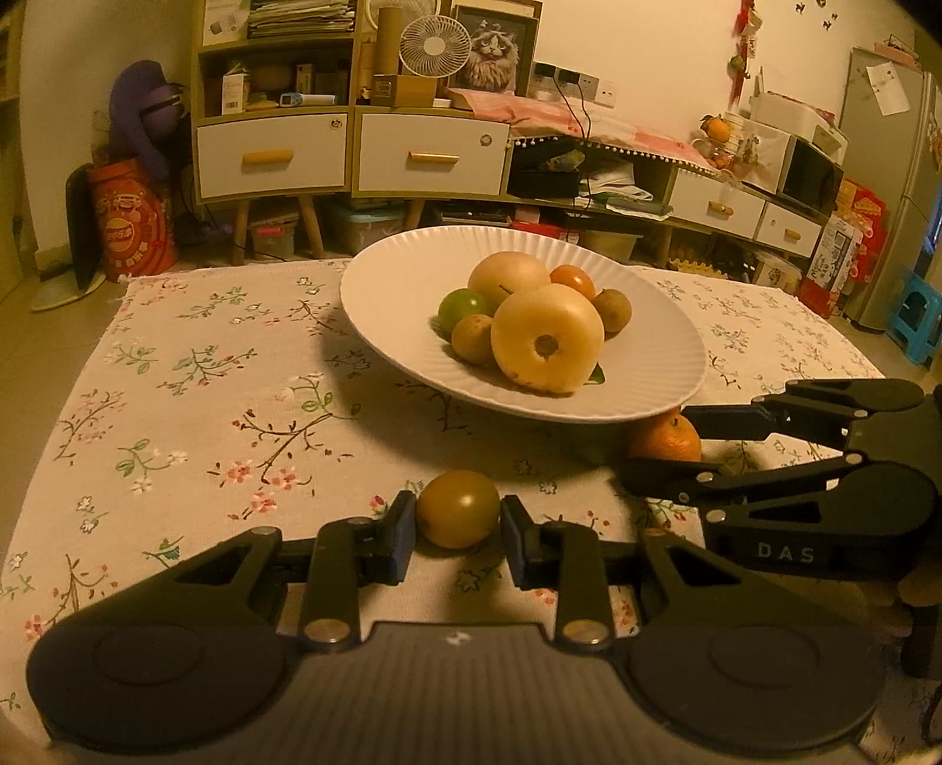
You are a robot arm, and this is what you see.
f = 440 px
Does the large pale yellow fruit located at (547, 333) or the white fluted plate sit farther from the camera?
The white fluted plate.
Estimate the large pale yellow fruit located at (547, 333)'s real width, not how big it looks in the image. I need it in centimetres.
5.1 centimeters.
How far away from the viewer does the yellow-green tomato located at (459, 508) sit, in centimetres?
14.4 centimeters.
